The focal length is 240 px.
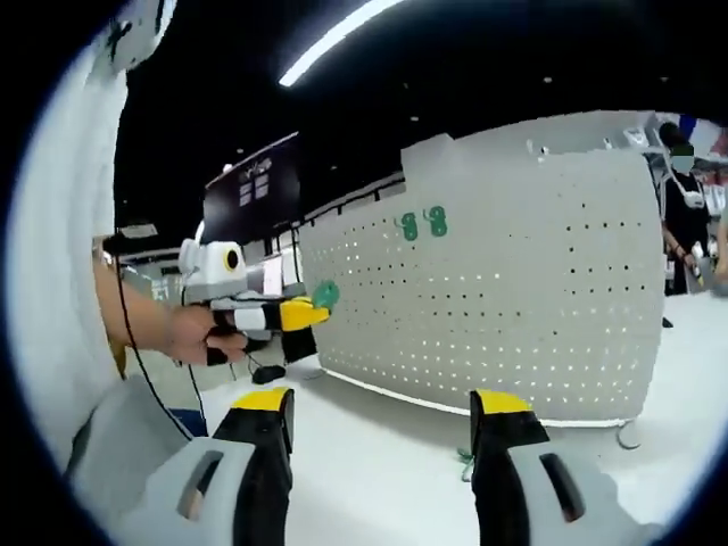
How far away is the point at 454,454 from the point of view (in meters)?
0.251

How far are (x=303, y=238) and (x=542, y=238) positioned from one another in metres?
0.527

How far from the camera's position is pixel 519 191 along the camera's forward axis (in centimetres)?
25.1

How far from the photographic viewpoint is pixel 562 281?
0.229 meters

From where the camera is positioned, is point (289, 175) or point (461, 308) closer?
point (461, 308)

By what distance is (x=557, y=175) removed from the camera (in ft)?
0.696

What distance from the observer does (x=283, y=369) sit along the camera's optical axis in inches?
24.03

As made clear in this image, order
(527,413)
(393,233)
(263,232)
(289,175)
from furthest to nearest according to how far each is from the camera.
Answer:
1. (263,232)
2. (289,175)
3. (393,233)
4. (527,413)

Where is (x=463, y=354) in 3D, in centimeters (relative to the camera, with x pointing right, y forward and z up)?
(12.9, 33.5, -11.3)

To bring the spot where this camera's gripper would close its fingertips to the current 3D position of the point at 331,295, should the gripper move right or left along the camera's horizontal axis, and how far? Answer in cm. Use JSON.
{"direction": "left", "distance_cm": 5.8}

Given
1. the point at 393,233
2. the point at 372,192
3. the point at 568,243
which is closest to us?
the point at 568,243

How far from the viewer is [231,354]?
0.839ft

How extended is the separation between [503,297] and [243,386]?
0.636m

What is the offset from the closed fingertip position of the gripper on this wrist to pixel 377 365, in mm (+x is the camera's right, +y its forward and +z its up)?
(-13, 337, -119)

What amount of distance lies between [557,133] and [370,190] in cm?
310.6

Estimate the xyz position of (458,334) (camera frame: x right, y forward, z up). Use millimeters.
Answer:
(120, 337, -83)

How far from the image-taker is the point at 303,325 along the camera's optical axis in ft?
0.751

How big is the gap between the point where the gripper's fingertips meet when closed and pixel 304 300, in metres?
0.153

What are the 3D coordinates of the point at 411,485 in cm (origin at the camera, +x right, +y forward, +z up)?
(4.0, 20.9, -24.9)

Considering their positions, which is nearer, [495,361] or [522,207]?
[522,207]

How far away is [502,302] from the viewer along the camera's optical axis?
0.287 m

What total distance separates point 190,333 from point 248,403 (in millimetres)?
208

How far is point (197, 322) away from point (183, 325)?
0.022 metres

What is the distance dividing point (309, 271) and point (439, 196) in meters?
0.378

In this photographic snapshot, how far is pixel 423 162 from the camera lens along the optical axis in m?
2.797

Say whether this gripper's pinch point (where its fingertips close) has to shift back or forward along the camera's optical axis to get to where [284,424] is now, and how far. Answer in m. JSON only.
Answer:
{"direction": "back", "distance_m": 0.054}

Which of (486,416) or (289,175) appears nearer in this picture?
(486,416)
